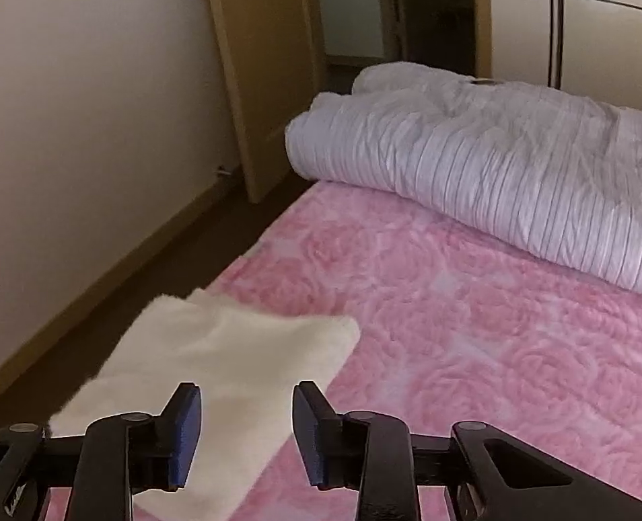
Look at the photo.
Does the spot at pixel <573, 74> appear closer to the camera than the spot at pixel <334, 375> in this picture? Yes or no?
No
What's the z-distance of the spot at pixel <486, 487> from the camera? (in cm) Digits only.
6.9
Which is further into the scene, the spot at pixel <9, 18> or the spot at pixel <620, 83>?
spot at pixel <620, 83>
Estimate, in the real 3D scene, the distance from the spot at pixel <230, 14> to the spot at pixel <632, 121>. (in cm) Digits only.
126.2
The spot at pixel <632, 121> is how far from the camera? (in cm) Digits only.
89.8
